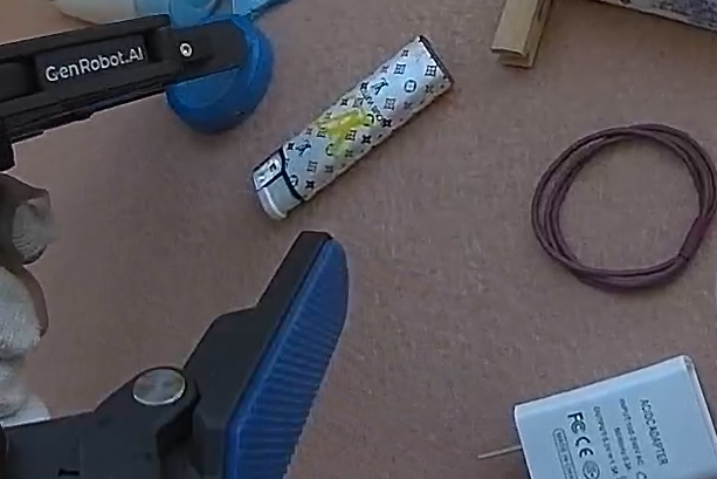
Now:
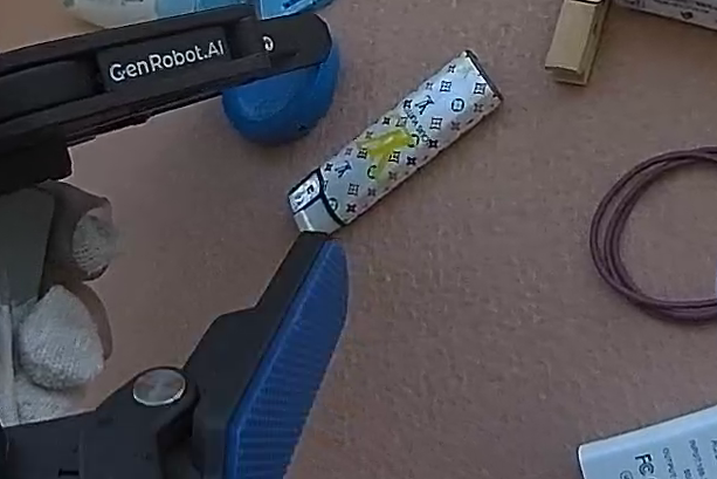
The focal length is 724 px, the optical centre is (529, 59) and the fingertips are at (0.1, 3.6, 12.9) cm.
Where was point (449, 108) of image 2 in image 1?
[403, 89]
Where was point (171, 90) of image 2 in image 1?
[101, 89]
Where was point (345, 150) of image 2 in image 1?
[305, 130]
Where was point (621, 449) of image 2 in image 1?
[554, 408]
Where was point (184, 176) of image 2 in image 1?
[153, 159]
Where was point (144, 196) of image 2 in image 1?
[115, 179]
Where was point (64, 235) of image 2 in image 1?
[4, 221]
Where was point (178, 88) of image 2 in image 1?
[107, 87]
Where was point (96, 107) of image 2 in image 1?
[35, 103]
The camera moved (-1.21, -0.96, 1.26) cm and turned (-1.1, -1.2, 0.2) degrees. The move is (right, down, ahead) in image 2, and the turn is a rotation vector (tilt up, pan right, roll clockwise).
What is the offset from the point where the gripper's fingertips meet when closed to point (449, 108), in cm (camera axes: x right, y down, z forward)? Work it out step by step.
Same point in image 1: (403, 89)
Lens distortion: small
With the camera's turn undone = (403, 89) rotated by (1.1, 1.2, -0.2) degrees = (419, 75)
Disparity in y = 75 - 108 = -33 px
Pixels from centre = 75 - 59 = 16 px
Depth = (focal length * move down - pixels from centre * move ahead) / disparity = (724 * (-0.96) - 16 * 1.26) / (-33) = (-695.04 - 20.16) / (-33) = -715.2 / (-33) = 21.7 cm
Right of the camera = (x - centre x) * depth / focal length = (449 - 529) * 21.7 / 724 = -2.4 cm
Down from the camera = (y - centre y) * depth / focal length = (108 - 59) * 21.7 / 724 = 1.5 cm
From the fingertips = (right, down, depth) - fingertips = (-2.4, 1.5, 21.7) - (0.1, 3.6, 12.9) = (-2.5, -2.1, 8.8) cm
Between the fingers? no
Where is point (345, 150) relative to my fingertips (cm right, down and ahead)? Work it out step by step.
Same point in image 1: (305, 130)
Lens distortion: small
With the camera's turn undone = (305, 130) rotated by (1.1, 1.2, -0.2) degrees = (322, 116)
Disparity in y = 116 - 150 = -34 px
Pixels from centre = 116 - 59 = 57 px
Depth = (focal length * move down - pixels from centre * move ahead) / disparity = (724 * (-0.96) - 57 * 1.26) / (-34) = (-695.04 - 71.82) / (-34) = -766.86 / (-34) = 22.6 cm
Right of the camera ~ -5.9 cm
Down from the camera ~ 2.9 cm
From the fingertips = (right, down, depth) - fingertips = (-5.9, 2.9, 22.6) - (0.1, 3.6, 12.9) = (-6.0, -0.7, 9.7) cm
Between the fingers? no
